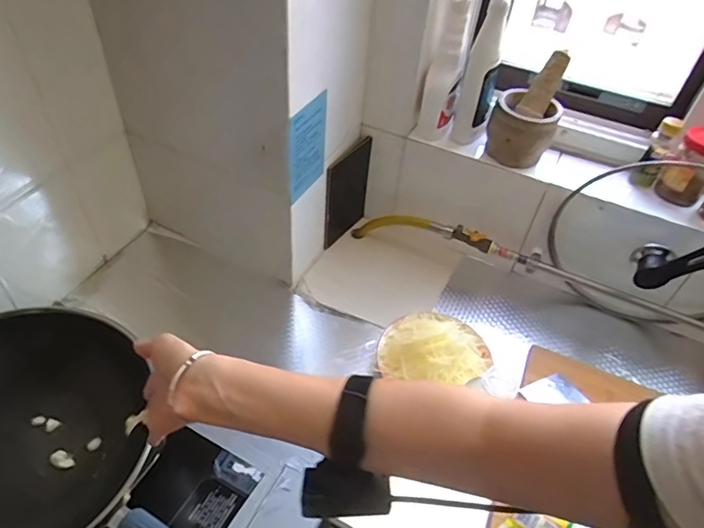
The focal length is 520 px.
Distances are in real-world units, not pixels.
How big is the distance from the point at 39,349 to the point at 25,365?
27mm

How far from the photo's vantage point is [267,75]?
26.73 inches

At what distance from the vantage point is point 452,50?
0.801 metres

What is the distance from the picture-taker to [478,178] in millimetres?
892

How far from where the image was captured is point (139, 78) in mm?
771

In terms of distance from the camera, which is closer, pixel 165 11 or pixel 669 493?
pixel 669 493

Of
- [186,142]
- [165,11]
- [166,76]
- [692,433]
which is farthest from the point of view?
[186,142]

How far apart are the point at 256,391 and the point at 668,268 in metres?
0.651

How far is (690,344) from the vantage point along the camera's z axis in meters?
0.910

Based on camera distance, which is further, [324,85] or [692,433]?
[324,85]

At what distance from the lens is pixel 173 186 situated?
915 millimetres

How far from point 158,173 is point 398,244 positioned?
47.5 centimetres

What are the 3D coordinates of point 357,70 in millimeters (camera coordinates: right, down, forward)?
(8, -320, 860)

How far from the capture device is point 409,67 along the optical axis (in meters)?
0.836

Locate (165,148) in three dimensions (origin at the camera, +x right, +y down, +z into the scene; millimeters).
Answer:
(-311, -192, 853)

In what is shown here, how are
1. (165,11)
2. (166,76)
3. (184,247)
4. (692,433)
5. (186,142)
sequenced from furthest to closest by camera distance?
1. (184,247)
2. (186,142)
3. (166,76)
4. (165,11)
5. (692,433)

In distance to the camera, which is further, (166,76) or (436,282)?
(436,282)

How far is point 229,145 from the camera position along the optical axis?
79.6 centimetres

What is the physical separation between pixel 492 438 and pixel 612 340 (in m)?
0.748

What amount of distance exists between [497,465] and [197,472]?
674 mm

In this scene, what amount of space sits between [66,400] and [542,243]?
77.4cm

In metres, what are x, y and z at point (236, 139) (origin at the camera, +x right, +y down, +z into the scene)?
(-0.176, -0.189, 0.780)

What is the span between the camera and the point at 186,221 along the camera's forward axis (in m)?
0.963
